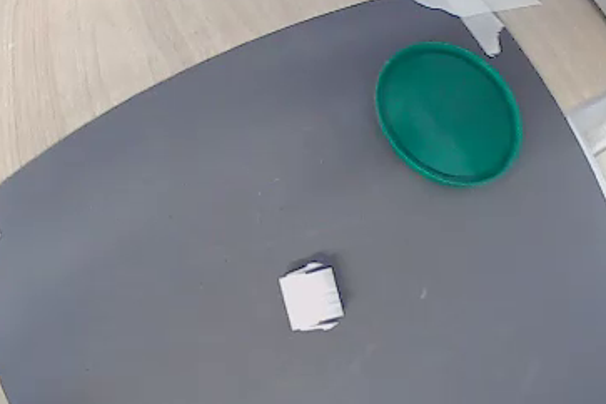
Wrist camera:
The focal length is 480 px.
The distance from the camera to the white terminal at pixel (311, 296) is 8 inches.
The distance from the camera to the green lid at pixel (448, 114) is 10 inches.
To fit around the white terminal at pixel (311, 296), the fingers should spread 1 inch.
